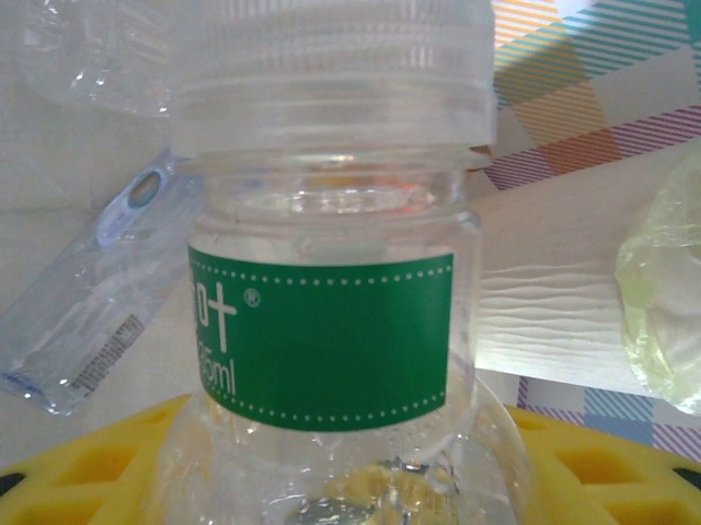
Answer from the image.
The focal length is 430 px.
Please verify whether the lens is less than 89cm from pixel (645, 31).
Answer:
Yes.
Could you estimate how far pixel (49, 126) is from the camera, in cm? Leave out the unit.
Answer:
24
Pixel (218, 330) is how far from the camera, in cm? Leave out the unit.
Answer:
7
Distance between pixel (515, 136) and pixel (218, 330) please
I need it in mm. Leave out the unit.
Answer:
585
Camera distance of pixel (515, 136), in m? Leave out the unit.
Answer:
0.57
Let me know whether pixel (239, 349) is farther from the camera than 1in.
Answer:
Yes.
